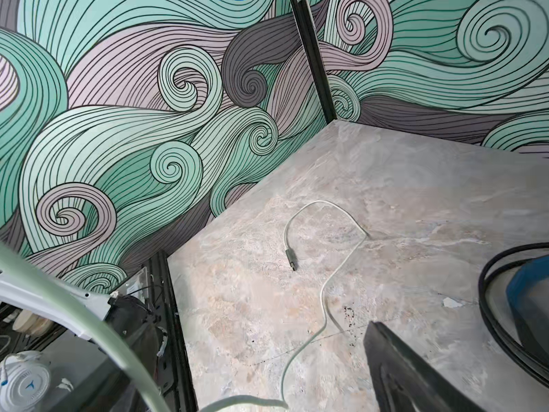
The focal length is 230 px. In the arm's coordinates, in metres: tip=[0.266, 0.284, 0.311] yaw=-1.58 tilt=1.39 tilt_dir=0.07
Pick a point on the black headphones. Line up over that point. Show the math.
Black headphones: pixel (535, 314)
Where the gripper would land: below the picture
Gap right in the picture: about 0.237 m
Gap up in the picture: about 0.096 m
Picture right, in the arm's axes = (cos(yaw), sin(yaw)) = (cos(-1.58), sin(-1.58)) = (-0.009, -1.000)
Picture up, in the arm's axes = (-sin(yaw), cos(yaw)) = (1.000, -0.009)
Move = gap right * picture right + gap up * picture up = 0.237 * (-0.009, -1.000) + 0.096 * (1.000, -0.009) = (0.094, -0.238) m
Target = tip + move = (0.266, 0.284) + (0.094, -0.238) = (0.360, 0.046) m
Distance to move = sqrt(0.094^2 + (-0.238)^2) = 0.256 m
Lined up before the move (within 0.02 m)? 0.256 >= 0.02, so no
